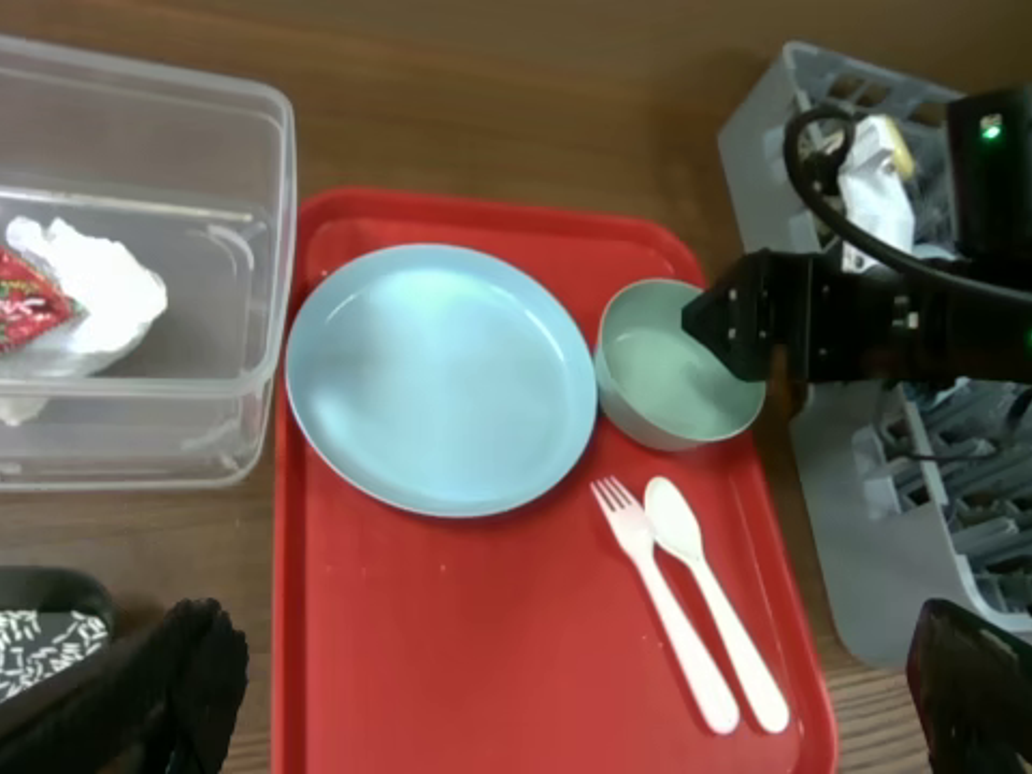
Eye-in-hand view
**Question:** How distant is the pale blue plate at (x=439, y=375) from the red tray at (x=474, y=654)?
[1] 0.166 m
[2] 0.304 m
**Answer:** 1

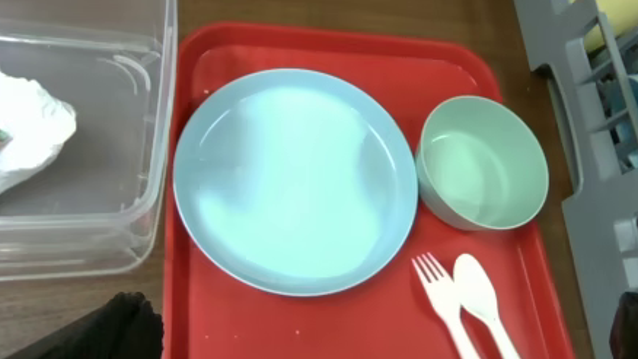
**Question:** How distant is the red tray at (x=348, y=352) from the pale blue plate at (x=296, y=186)?
[1] 0.352 m
[2] 0.213 m
[3] 0.582 m
[4] 0.129 m
**Answer:** 4

